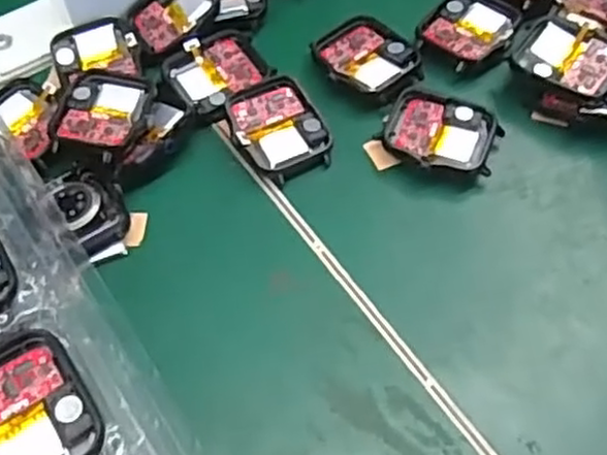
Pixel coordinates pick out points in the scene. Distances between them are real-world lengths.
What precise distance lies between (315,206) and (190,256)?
54mm

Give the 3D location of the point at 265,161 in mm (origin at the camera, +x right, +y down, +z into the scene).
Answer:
(-16, -28, 303)

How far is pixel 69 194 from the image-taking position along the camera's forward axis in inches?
11.35

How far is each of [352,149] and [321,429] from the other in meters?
0.12

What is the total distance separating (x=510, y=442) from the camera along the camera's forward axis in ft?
0.83

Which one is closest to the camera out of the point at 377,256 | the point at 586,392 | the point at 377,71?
the point at 586,392

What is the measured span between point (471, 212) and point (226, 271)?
101 millimetres

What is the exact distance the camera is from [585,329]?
0.27 metres

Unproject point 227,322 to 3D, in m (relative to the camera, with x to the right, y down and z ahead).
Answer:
(-0.028, 0.035, 0.272)

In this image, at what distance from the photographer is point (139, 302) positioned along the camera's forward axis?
10.76 inches

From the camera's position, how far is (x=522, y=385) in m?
0.26

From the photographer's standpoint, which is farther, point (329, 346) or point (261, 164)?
point (261, 164)

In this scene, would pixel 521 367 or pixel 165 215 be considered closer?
pixel 521 367

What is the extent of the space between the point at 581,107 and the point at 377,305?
0.12m

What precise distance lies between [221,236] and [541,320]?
12.5cm

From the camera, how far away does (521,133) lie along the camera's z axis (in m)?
0.31

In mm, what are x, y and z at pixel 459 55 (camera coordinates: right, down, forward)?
(71, -78, 330)

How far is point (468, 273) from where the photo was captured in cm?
28.6

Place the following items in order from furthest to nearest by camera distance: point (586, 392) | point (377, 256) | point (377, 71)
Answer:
point (377, 71) > point (377, 256) > point (586, 392)

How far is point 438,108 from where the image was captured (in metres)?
0.31

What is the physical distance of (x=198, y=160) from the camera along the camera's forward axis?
0.31 m

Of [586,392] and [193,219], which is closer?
[586,392]

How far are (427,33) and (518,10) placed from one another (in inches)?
1.71
